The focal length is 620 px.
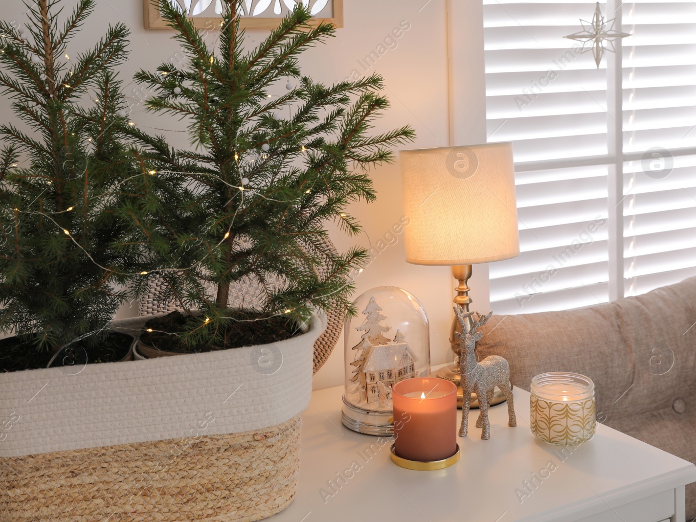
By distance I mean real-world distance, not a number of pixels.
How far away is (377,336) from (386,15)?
0.66 m

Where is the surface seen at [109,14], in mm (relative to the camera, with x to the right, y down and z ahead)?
(-398, -412, 1044)

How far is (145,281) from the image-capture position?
0.80 metres

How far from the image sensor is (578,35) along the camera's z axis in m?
1.49

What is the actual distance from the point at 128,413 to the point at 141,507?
0.38 feet

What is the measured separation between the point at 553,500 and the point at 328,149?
0.56 m

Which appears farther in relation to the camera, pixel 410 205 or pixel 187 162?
pixel 410 205

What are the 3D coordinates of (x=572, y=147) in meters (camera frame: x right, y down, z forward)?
(0.56, -0.28, 1.53)

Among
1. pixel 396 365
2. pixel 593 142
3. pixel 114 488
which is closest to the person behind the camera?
pixel 114 488

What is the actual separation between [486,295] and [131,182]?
96 cm

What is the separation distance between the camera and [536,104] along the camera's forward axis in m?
1.48

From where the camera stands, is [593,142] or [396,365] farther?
[593,142]

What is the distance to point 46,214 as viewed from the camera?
656 millimetres

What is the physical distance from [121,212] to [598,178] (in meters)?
1.29

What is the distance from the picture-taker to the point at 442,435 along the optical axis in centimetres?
92

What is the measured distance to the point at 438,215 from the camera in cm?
113

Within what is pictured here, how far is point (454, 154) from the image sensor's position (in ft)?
3.60

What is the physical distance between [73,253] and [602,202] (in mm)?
1327

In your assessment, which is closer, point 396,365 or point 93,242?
point 93,242

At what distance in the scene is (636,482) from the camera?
2.87ft

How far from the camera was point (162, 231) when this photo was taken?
72 cm

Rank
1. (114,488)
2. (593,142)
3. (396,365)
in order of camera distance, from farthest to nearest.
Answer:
1. (593,142)
2. (396,365)
3. (114,488)

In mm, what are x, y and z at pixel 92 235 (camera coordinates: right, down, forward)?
(-292, -29, 716)
